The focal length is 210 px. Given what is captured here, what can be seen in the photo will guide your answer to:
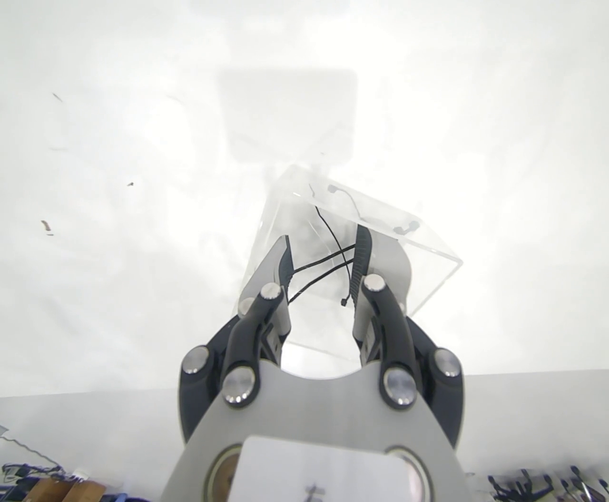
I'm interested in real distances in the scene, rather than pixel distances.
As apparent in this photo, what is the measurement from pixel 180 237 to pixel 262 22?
13.1 cm

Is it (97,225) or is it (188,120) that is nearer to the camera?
(188,120)

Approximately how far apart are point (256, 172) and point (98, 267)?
150 millimetres

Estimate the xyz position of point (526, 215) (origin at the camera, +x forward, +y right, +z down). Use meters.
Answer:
(0.133, 0.128, -0.012)

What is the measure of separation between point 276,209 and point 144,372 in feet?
0.827

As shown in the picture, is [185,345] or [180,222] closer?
[180,222]

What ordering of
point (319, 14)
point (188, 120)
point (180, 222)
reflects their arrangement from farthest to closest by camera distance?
point (180, 222) → point (188, 120) → point (319, 14)

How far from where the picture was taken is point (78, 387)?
24.7cm

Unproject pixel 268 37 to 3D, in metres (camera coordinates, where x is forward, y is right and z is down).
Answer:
(0.093, -0.024, -0.087)

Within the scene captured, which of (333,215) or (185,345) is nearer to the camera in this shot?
(333,215)

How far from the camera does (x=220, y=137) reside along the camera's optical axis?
11.4 cm

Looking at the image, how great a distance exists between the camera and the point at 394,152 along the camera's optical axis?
116mm

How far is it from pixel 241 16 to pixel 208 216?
10.2cm

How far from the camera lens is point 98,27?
9.3 centimetres

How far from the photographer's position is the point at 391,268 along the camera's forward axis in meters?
0.095

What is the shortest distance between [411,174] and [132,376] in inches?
13.47

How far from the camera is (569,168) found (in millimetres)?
119

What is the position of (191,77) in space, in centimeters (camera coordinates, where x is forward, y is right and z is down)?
(10.1, -6.2, -7.5)

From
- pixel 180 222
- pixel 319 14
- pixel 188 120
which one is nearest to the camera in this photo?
pixel 319 14

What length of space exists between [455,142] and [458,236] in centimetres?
6.1

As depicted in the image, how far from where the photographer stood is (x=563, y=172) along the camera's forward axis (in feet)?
0.393

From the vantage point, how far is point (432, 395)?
60mm

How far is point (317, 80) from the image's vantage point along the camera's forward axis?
3.97 inches
